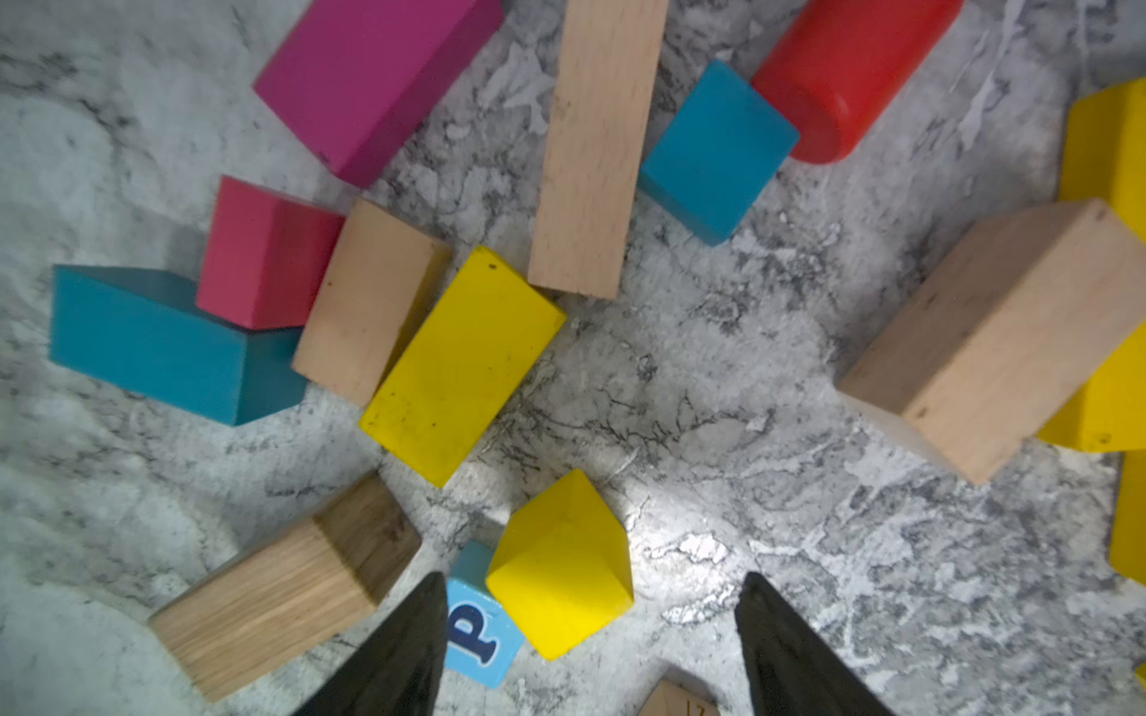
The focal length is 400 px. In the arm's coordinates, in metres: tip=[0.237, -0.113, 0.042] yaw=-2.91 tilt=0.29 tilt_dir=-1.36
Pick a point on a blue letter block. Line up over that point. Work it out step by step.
Blue letter block: at (478, 633)
Going straight down, the gripper lands at: (585, 572)
Offset right in the picture ~ -0.032 m
Offset up in the picture ~ -0.028 m
Picture right, in the arm's axes = (cos(yaw), sin(yaw)) = (cos(-2.91), sin(-2.91)) = (-0.973, -0.230)
Picture up, in the arm's axes = (-sin(yaw), cos(yaw)) = (0.230, -0.973)
Move = offset right * picture right + offset up * picture up = -0.032 * (-0.973, -0.230) + (-0.028) * (0.230, -0.973) = (0.025, 0.035) m
Goal = tip + move = (0.237, -0.113) + (0.025, 0.035) = (0.262, -0.078) m
Distance to move = sqrt(0.025**2 + 0.035**2) = 0.043 m
Lined up before the move (within 0.02 m)? 0.043 >= 0.02, so no
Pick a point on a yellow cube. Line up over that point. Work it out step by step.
Yellow cube: at (559, 565)
Going straight down, the gripper lands at: (585, 572)
Offset right in the picture ~ -0.007 m
Offset up in the picture ~ 0.002 m
Picture right, in the arm's axes = (cos(yaw), sin(yaw)) = (cos(-2.91), sin(-2.91)) = (-0.973, -0.230)
Picture up, in the arm's axes = (-sin(yaw), cos(yaw)) = (0.230, -0.973)
Move = offset right * picture right + offset up * picture up = -0.007 * (-0.973, -0.230) + 0.002 * (0.230, -0.973) = (0.007, 0.000) m
Goal = tip + move = (0.237, -0.113) + (0.007, 0.000) = (0.244, -0.113) m
Distance to move = sqrt(0.007**2 + 0.000**2) = 0.007 m
Lined up before the move (within 0.02 m)? 0.007 < 0.02, so yes
